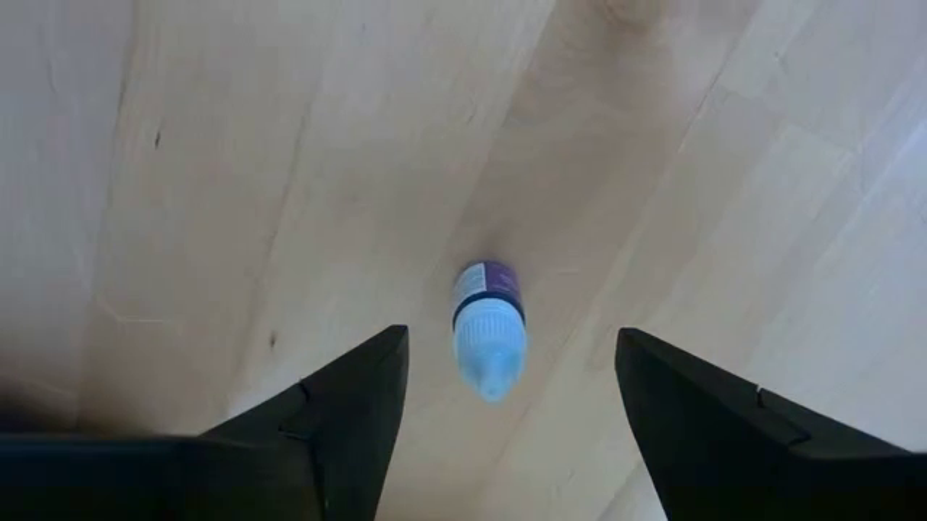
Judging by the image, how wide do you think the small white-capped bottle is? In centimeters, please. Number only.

1.7

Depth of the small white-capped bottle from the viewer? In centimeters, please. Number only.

11.0

